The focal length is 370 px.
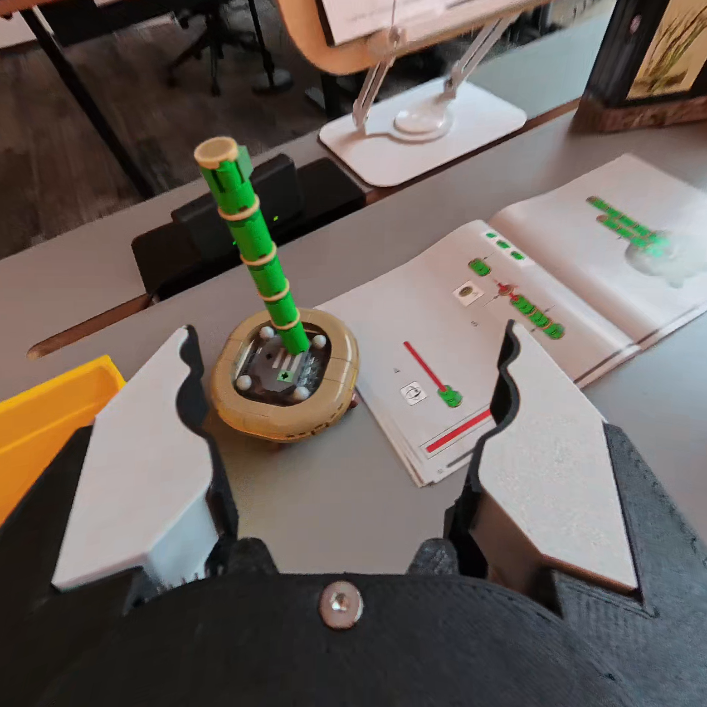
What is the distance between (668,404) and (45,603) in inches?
12.92

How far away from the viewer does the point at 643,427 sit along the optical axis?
24.7 centimetres

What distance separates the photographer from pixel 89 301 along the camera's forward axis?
1.204ft

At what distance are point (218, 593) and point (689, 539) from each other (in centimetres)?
7.6

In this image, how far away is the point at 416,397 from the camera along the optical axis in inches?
10.82

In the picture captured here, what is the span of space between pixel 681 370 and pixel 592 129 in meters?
0.32

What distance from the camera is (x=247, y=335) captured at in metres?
0.26

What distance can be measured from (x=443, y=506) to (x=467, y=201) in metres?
0.30

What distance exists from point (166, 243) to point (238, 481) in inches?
11.11

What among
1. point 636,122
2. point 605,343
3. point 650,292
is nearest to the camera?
point 605,343

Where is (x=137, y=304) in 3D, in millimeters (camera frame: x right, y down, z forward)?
(-217, -49, 363)

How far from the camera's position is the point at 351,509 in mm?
240

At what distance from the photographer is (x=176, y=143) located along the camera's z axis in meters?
1.92

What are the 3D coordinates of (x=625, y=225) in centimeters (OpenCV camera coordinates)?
(25.4, -12.1, 34.3)

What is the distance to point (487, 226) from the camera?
0.35 meters

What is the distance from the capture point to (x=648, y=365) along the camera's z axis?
269mm

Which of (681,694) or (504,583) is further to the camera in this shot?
(504,583)

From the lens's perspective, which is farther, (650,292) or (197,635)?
(650,292)

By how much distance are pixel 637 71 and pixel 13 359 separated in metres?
0.67

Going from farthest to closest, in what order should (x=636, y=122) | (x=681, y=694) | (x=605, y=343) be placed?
(x=636, y=122) > (x=605, y=343) > (x=681, y=694)

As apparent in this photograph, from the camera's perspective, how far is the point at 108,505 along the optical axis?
0.07 metres

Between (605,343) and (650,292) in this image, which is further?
(650,292)

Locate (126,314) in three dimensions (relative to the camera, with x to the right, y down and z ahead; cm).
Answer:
(-22.7, -3.9, 36.2)
